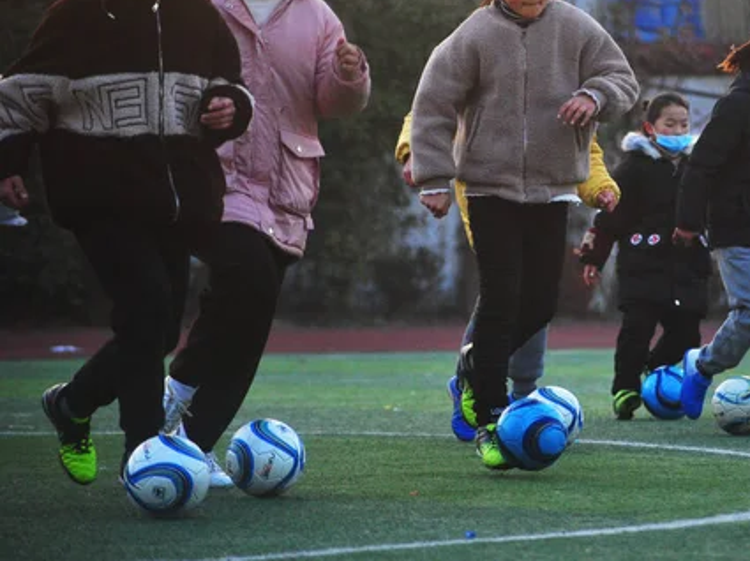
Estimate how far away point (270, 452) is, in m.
13.312
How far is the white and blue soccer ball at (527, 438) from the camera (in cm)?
1401.6
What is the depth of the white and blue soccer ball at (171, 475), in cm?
1214.8
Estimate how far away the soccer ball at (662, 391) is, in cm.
2031.2
